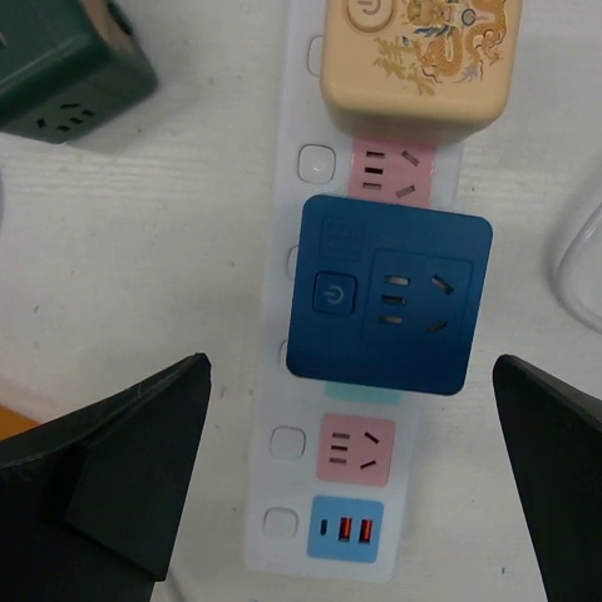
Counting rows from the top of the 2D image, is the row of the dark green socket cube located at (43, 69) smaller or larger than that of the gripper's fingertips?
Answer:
smaller
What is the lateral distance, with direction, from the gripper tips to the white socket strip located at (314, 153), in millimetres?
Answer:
16 millimetres left
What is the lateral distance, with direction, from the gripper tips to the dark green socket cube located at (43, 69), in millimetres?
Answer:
108 millimetres left
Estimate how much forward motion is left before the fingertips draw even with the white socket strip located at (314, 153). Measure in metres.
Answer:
0.096 metres
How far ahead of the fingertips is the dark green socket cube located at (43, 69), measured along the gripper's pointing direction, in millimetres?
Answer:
92 millimetres
